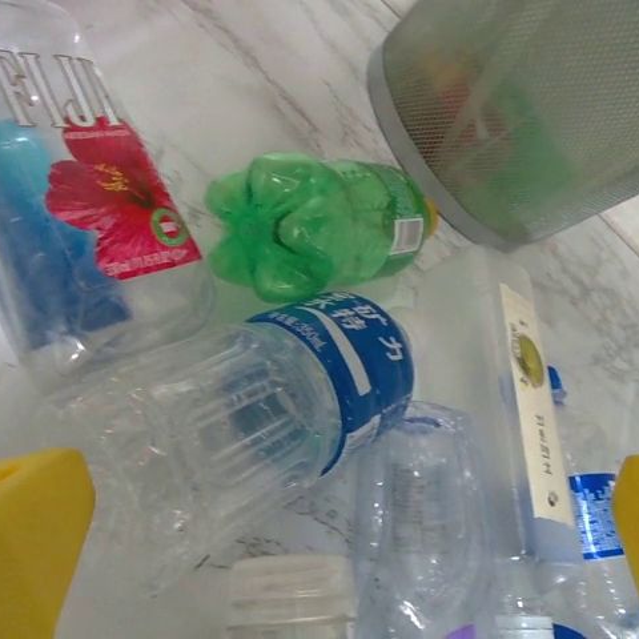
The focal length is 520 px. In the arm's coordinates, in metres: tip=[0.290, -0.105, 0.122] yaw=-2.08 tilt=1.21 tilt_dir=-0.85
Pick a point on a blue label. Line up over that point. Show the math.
Blue label: at (356, 340)
Going straight down, the gripper lands at: (207, 521)
Gap right in the image ≈ 0.042 m
Gap up in the image ≈ 0.066 m
Image right, in the arm's axes = (cos(yaw), sin(yaw)) = (cos(-2.08), sin(-2.08)) = (-0.487, -0.873)
Image up, in the arm's axes = (-sin(yaw), cos(yaw)) = (0.873, -0.487)
Move = gap right × image right + gap up × image up = 0.042 × (-0.487, -0.873) + 0.066 × (0.873, -0.487) = (0.037, -0.069) m
New position = tip + move = (0.290, -0.105) + (0.037, -0.069) = (0.327, -0.174) m
Length of the move = √(0.037² + (-0.069)²) = 0.078 m
Lined up already (within 0.02 m)? 0.078 ≥ 0.02, so no
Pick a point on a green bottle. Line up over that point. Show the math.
Green bottle: at (314, 225)
Going straight down, the gripper lands at: (207, 521)
Gap right in the image ≈ 0.023 m
Gap up in the image ≈ 0.110 m
Image right, in the arm's axes = (cos(yaw), sin(yaw)) = (cos(-2.08), sin(-2.08)) = (-0.487, -0.873)
Image up, in the arm's axes = (-sin(yaw), cos(yaw)) = (0.873, -0.487)
Move = gap right × image right + gap up × image up = 0.023 × (-0.487, -0.873) + 0.110 × (0.873, -0.487) = (0.085, -0.074) m
New position = tip + move = (0.290, -0.105) + (0.085, -0.074) = (0.375, -0.179) m
Length of the move = √(0.085² + (-0.074)²) = 0.113 m
Lined up already (within 0.02 m)? 0.113 ≥ 0.02, so no
